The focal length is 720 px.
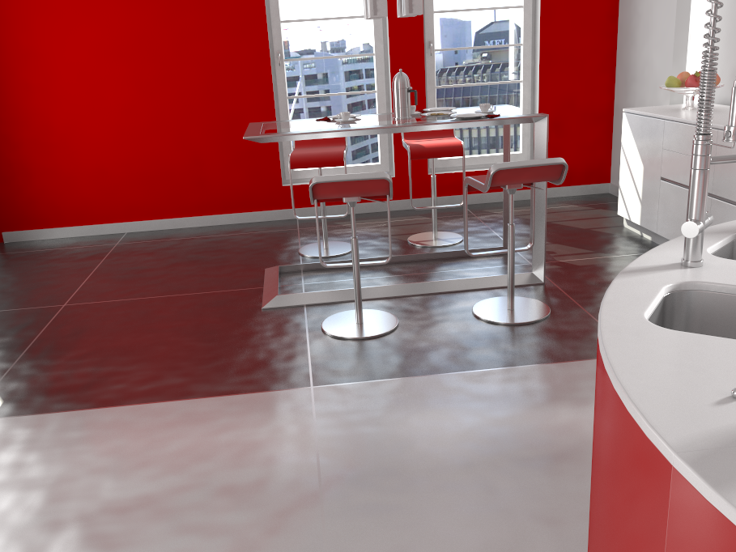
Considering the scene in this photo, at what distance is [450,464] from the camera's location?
2.55m

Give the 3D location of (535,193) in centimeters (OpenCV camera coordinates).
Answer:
(98, -48, 424)

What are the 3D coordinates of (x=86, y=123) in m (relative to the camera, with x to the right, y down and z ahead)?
(-2.36, -1.28, 5.97)

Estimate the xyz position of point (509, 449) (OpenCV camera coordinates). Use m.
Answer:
(0.52, 0.63, 2.62)

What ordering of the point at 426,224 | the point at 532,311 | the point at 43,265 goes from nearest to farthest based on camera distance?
the point at 532,311
the point at 43,265
the point at 426,224

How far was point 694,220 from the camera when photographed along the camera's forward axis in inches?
66.5

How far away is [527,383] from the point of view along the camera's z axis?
10.2ft

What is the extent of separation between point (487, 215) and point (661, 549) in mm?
5157

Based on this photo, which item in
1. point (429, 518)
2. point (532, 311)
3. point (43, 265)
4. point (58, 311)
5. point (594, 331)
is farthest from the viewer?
point (43, 265)

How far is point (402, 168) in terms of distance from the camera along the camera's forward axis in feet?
21.0

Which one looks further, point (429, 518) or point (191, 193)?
point (191, 193)

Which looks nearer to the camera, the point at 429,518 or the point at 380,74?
the point at 429,518

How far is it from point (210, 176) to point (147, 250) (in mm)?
955

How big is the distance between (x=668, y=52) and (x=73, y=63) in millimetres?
4677

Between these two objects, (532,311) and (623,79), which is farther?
(623,79)

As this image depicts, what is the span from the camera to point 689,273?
169 centimetres

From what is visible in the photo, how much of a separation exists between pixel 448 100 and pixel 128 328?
3.64 metres

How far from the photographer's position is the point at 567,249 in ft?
16.4

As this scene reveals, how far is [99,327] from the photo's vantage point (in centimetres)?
406

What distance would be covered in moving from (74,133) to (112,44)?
2.62 ft

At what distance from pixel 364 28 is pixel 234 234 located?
207 centimetres

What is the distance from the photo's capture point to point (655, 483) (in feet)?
3.43

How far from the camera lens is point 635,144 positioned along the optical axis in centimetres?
511
